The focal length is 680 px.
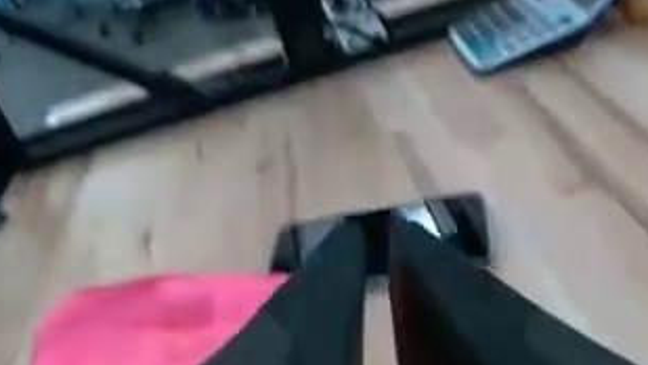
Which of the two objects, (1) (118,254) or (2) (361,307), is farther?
(1) (118,254)

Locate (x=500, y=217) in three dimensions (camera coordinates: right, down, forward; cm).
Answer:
(12.3, 2.4, 47.4)

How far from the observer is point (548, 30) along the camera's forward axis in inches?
25.65

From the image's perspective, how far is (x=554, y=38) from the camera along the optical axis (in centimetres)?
64.0

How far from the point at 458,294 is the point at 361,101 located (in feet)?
2.016

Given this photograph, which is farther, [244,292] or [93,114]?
[93,114]

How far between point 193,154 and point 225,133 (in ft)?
0.135

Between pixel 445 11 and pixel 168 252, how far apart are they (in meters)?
0.436

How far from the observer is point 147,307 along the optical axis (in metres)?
0.433

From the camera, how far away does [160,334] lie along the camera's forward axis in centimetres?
41.8

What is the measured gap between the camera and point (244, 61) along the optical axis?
2.710 feet

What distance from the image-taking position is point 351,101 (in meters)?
0.692

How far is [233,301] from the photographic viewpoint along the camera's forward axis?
15.95 inches

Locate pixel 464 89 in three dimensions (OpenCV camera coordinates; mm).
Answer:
(135, -90, 647)

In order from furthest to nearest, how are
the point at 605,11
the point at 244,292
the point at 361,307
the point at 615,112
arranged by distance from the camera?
the point at 605,11 > the point at 615,112 > the point at 244,292 > the point at 361,307

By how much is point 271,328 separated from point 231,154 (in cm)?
61.4

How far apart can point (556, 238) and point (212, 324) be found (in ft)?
0.734

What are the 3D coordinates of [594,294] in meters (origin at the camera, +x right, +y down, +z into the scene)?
(0.155, 0.064, 0.390)

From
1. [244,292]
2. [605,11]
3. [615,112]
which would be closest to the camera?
[244,292]

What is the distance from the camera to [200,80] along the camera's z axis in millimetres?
802

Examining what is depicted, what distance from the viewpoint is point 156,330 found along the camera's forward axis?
16.54 inches

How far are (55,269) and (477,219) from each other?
1.200 ft

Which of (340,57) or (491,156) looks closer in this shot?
(491,156)
